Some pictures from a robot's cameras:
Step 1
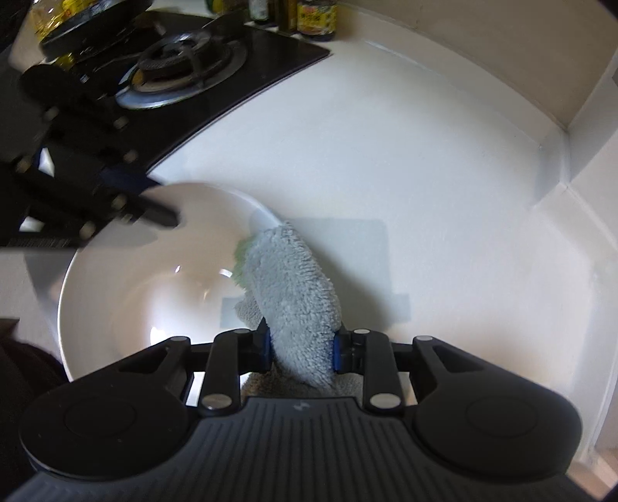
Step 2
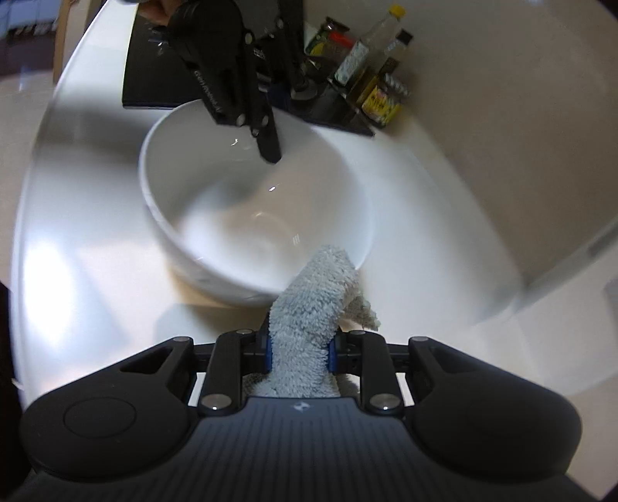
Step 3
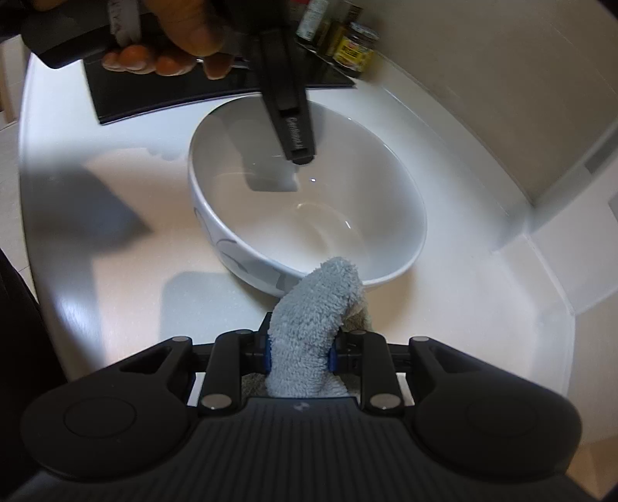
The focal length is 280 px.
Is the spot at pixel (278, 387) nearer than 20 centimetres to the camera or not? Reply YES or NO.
YES

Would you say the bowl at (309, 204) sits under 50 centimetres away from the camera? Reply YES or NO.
YES

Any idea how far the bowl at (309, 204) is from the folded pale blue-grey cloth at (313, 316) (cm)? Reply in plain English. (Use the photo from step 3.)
distance from the bowl at (309, 204) to the folded pale blue-grey cloth at (313, 316) is roughly 15.0 centimetres

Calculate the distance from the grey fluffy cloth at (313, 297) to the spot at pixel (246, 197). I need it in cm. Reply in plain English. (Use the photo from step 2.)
The vector from the grey fluffy cloth at (313, 297) to the spot at pixel (246, 197) has a length of 17.5 centimetres.

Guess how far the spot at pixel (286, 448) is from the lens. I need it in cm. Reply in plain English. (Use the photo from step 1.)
Measured from the camera, the spot at pixel (286, 448) is 4.4 centimetres away.

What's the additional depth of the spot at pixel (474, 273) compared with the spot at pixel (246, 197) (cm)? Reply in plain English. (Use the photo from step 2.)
The difference in camera distance, the spot at pixel (474, 273) minus the spot at pixel (246, 197), is 18.0 centimetres.

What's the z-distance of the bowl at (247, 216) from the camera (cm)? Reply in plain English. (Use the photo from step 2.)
In camera coordinates, the bowl at (247, 216) has a depth of 25.8 centimetres.

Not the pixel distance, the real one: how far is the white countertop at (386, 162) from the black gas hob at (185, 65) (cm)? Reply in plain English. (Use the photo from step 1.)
A string stretched from the white countertop at (386, 162) to the black gas hob at (185, 65) would measure 33.6 centimetres.

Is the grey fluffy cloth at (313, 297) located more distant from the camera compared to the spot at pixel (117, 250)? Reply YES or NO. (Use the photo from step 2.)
NO

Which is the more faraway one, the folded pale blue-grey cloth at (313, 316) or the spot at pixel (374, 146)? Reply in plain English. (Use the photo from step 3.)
Of the folded pale blue-grey cloth at (313, 316) and the spot at pixel (374, 146), the more distant from the viewpoint is the spot at pixel (374, 146).

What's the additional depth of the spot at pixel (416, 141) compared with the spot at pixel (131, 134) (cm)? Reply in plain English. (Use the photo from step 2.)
Subtracting the depth of the spot at pixel (131, 134) from that of the spot at pixel (416, 141) gives 32.7 centimetres.

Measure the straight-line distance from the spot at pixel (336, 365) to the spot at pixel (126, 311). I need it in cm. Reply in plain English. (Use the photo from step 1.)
Going straight from the spot at pixel (336, 365) to the spot at pixel (126, 311) covers 20.3 centimetres.

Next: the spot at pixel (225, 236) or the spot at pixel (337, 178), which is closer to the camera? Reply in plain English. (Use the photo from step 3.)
When the spot at pixel (225, 236) and the spot at pixel (337, 178) are compared by distance to the camera, the closer is the spot at pixel (225, 236).

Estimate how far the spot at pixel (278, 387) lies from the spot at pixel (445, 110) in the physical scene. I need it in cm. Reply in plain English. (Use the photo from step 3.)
The spot at pixel (445, 110) and the spot at pixel (278, 387) are 61.2 centimetres apart.

